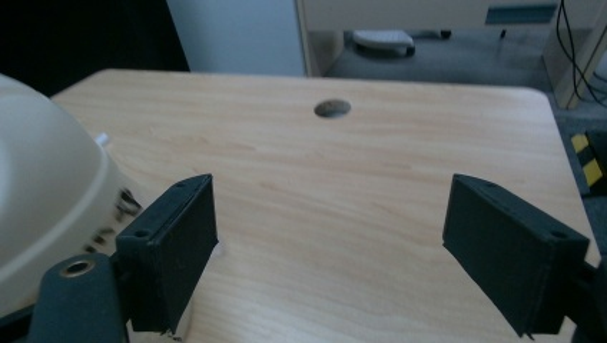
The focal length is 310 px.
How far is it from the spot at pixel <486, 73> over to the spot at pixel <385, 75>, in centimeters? 48.5 cm
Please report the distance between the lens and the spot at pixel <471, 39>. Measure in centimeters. 185.8 cm
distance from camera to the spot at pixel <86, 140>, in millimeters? 151 mm
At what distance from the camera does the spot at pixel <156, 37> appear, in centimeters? 153.7 cm
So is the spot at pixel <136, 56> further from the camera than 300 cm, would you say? no
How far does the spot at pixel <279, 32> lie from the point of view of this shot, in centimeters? 152.8 cm
